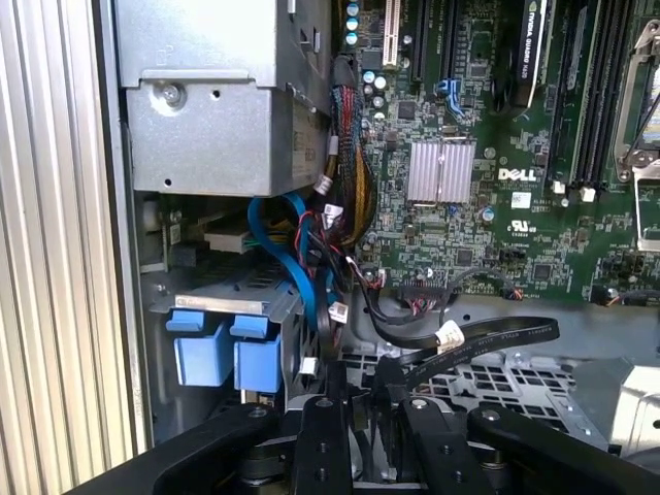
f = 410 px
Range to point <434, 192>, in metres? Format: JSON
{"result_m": 0.294}
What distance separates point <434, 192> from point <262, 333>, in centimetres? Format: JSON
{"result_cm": 17.0}
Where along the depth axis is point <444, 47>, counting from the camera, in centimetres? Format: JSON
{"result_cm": 27.5}
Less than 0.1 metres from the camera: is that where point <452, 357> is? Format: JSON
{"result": false}
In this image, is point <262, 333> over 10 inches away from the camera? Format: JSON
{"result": false}
